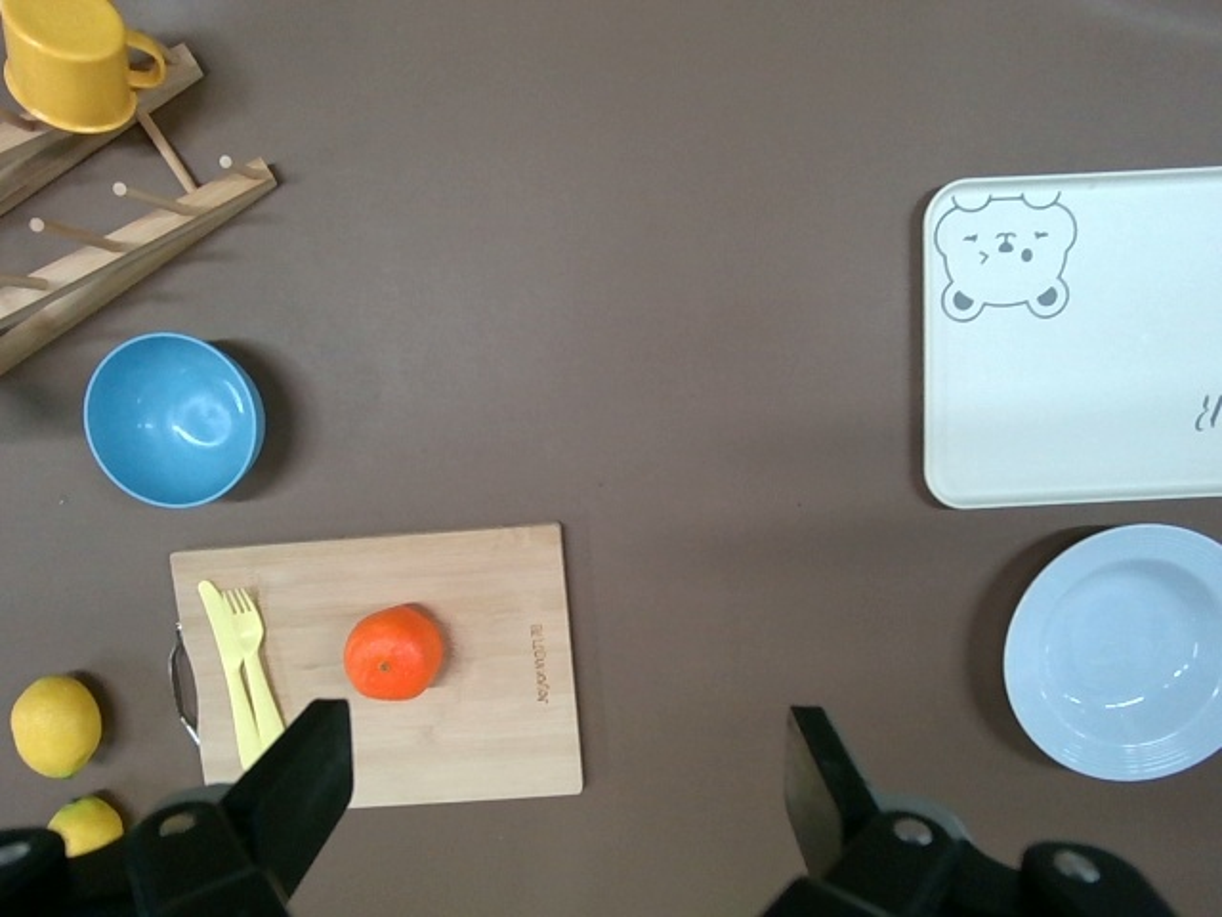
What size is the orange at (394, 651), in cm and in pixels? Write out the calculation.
Actual size ≈ 7.6 cm
Opposite edges: (344, 651), (443, 651)
Apparent size = 443 - 344 = 99 px
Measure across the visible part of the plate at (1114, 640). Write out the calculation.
Actual size ≈ 21.7 cm
Opposite edges: (1113, 530), (1113, 778)
Apparent size = 778 - 530 = 248 px
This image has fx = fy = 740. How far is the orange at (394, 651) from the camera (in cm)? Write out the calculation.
Depth = focal length × actual size / apparent size = 740 × 7.6 / 99 = 56.8 cm
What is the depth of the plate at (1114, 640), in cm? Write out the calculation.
Depth = focal length × actual size / apparent size = 740 × 21.7 / 248 = 64.8 cm
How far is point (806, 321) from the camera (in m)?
0.607
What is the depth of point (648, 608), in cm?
63.4
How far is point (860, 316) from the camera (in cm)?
60.6
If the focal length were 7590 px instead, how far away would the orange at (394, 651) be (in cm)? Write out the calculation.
Depth = focal length × actual size / apparent size = 7590 × 7.6 / 99 = 582.7 cm
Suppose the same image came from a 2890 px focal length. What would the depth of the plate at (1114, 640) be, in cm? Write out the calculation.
Depth = focal length × actual size / apparent size = 2890 × 21.7 / 248 = 252.9 cm
